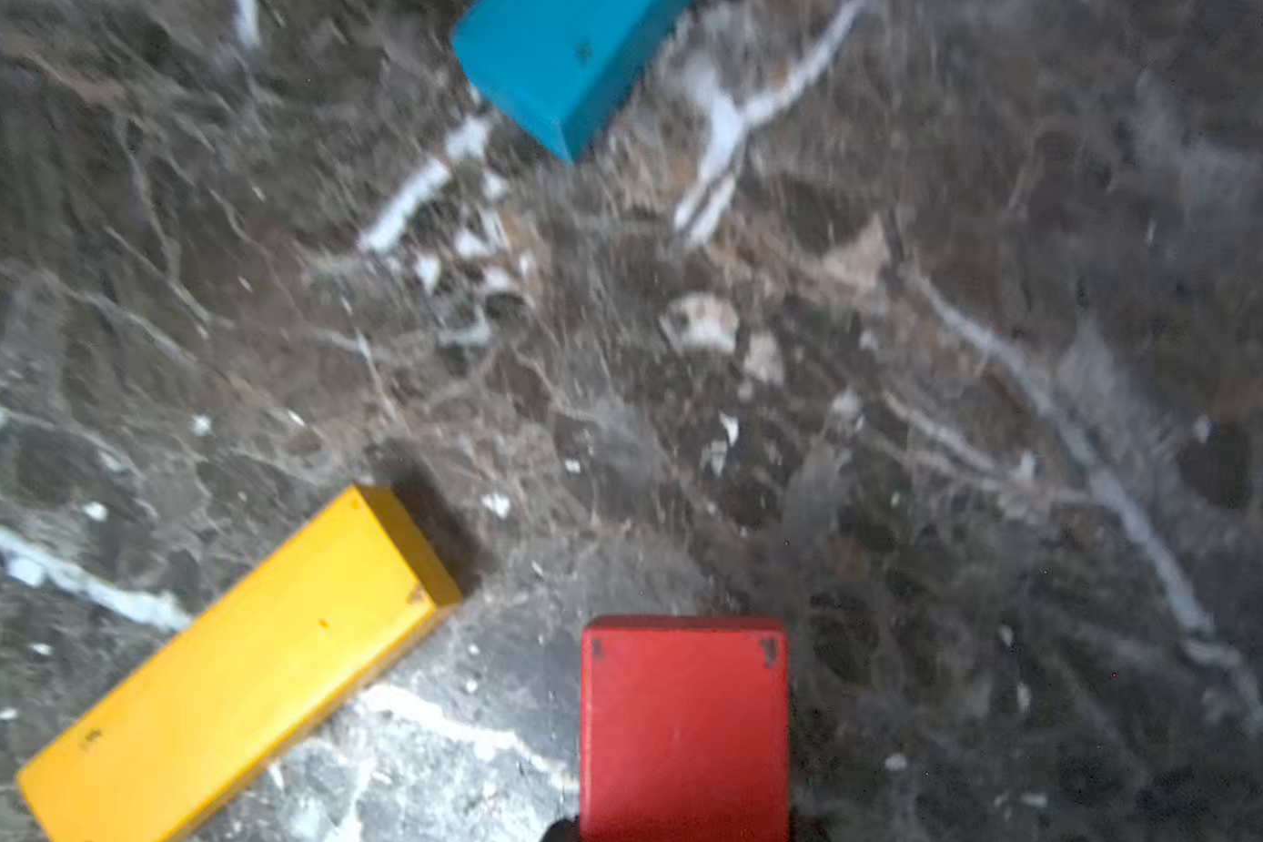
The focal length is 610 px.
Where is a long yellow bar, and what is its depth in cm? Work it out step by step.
Pixel: (238, 687)
Edges: (199, 616), (300, 738)
Size in the image = √((300 - 199)² + (738 - 616)²) = 158 px
Physical size ≈ 3.1 cm
Depth = focal length × physical size / size in the image = 610 × 3.1 / 158 = 12.0 cm
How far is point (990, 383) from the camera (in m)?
0.131
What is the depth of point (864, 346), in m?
0.133
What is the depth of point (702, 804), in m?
0.085
